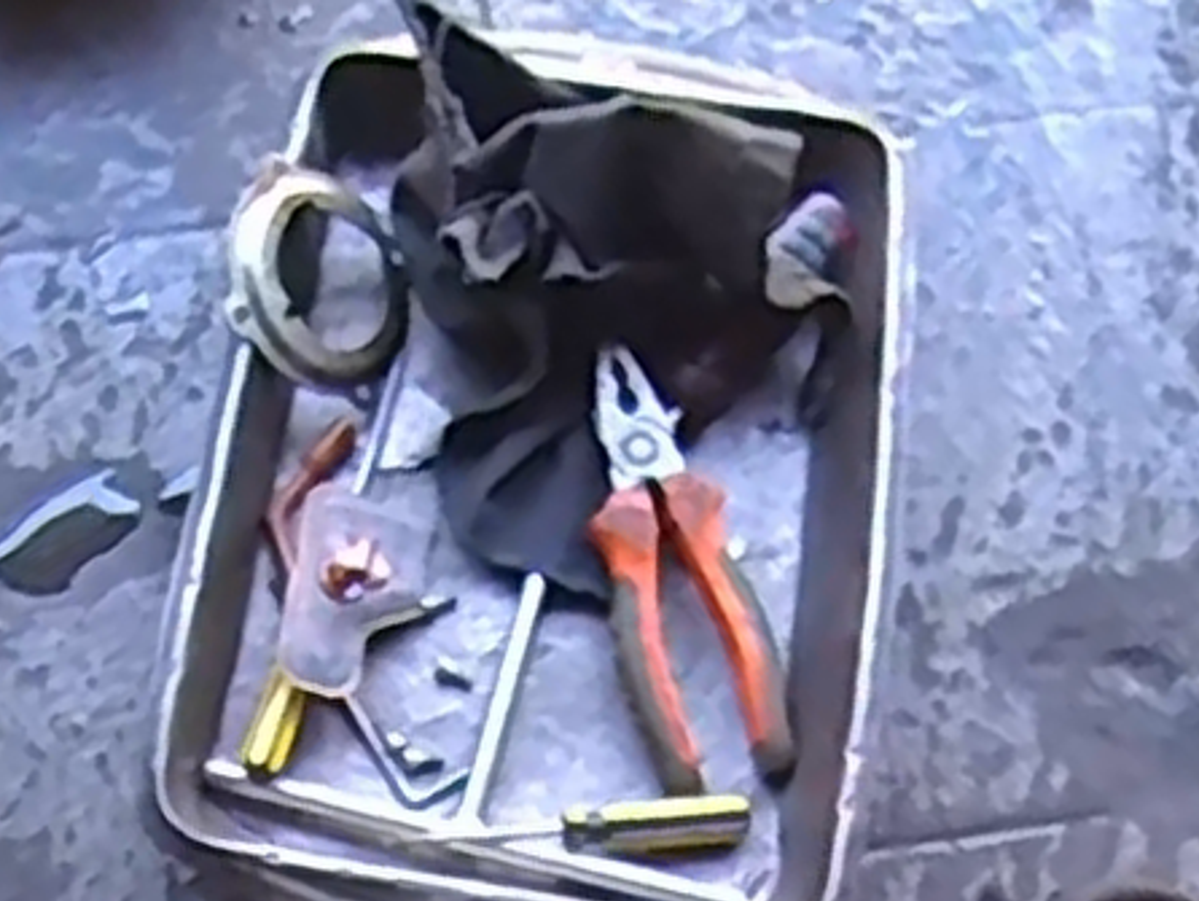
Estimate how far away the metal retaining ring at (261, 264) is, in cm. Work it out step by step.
Opposite edges: (316, 170), (316, 386)
Actual span across the line of sight ≈ 8.4 cm
Apparent span = 386 - 170 = 216 px
Focal length ≈ 1740 px
Depth = focal length × actual span / apparent span = 1740 × 8.4 / 216 = 67.7 cm
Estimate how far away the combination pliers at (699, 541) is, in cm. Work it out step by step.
Opposite edges: (623, 346), (770, 779)
Actual span across the line of sight ≈ 16.9 cm
Apparent span = √((770 - 623)² + (779 - 346)²) = 457 px
Depth = focal length × actual span / apparent span = 1740 × 16.9 / 457 = 64.3 cm
